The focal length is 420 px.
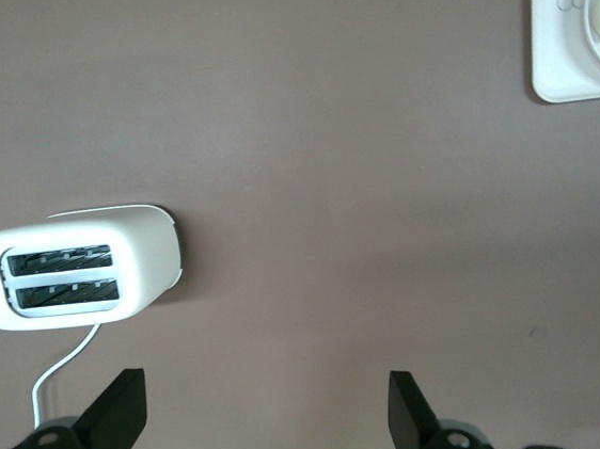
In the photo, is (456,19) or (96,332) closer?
(456,19)

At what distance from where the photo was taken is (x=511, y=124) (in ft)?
1.957

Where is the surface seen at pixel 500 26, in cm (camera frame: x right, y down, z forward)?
(27.5, -27.3, 58.0)

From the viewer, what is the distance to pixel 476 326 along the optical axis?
63.7 centimetres

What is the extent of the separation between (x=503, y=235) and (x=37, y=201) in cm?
70.6

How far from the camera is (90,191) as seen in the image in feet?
2.037

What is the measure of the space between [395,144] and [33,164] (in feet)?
1.776

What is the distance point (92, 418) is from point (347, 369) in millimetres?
582

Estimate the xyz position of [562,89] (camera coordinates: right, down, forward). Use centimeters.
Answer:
(36.4, -18.8, 58.4)

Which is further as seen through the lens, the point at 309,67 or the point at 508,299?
the point at 508,299

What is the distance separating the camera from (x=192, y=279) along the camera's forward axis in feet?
2.087

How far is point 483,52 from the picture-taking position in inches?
23.03

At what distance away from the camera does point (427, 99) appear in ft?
1.950

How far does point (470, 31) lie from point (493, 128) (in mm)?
137

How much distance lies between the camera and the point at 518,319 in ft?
2.082

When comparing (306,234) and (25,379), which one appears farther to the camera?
(25,379)

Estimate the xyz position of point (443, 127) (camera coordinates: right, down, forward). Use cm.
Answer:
(20.5, -13.9, 59.9)

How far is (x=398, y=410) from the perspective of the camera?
0.451ft

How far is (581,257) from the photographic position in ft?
2.032

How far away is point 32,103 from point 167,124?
203 millimetres

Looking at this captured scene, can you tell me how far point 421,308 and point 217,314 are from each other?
31.7 centimetres
